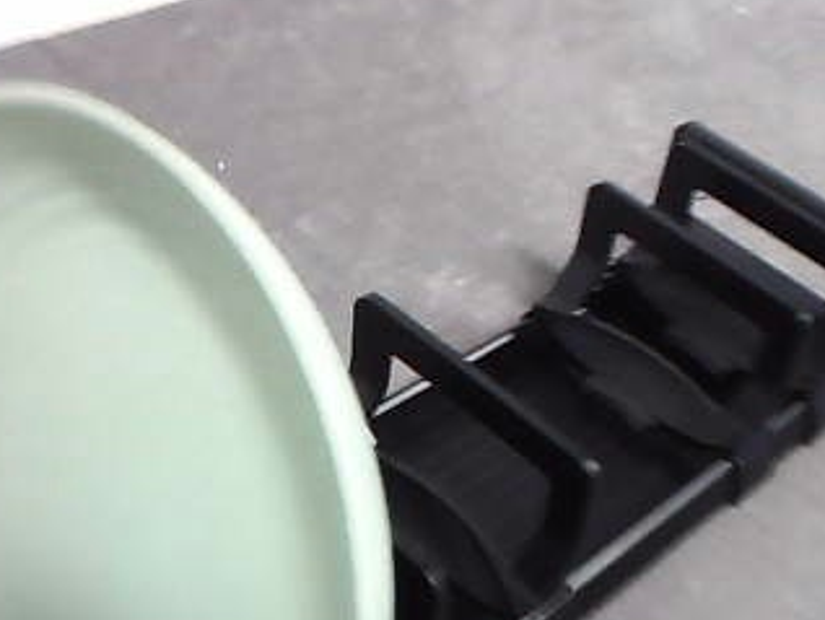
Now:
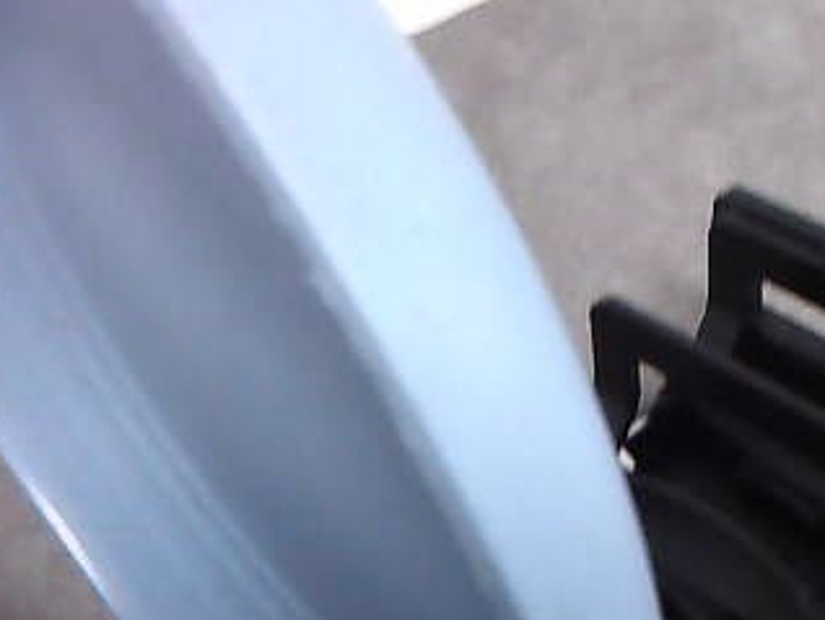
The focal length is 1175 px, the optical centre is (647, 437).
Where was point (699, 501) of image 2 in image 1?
[642, 344]
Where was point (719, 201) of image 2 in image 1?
[680, 128]
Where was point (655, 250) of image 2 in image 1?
[587, 170]
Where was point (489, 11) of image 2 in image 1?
out of view
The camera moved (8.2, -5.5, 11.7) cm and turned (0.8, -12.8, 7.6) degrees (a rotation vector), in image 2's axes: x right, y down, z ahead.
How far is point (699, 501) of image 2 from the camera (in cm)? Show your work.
Match in image 1: (642, 344)
Lens distortion: small
Corrected for the turn = (642, 344) rotated by (-0.8, 12.8, -7.6) degrees = (896, 342)
Parallax in x = 896 - 699 = 197 px
Pixels from centre = 896 - 647 = 249 px
Depth = (focal length * move right - pixels from centre * move ahead) / parallax = (1175 * 8.2 - 249 * 11.7) / 197 = (9635 - 2913.3) / 197 = 6721.7 / 197 = 34.1 cm
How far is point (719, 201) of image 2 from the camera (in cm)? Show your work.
Match in image 1: (680, 128)
Lens distortion: small
Corrected for the turn = (680, 128) rotated by (-0.8, 12.8, -7.6) degrees = (906, 118)
Parallax in x = 906 - 719 = 187 px
Pixels from centre = 906 - 647 = 259 px
Depth = (focal length * move right - pixels from centre * move ahead) / parallax = (1175 * 8.2 - 259 * 11.7) / 187 = (9635 - 3030.3) / 187 = 6604.7 / 187 = 35.3 cm
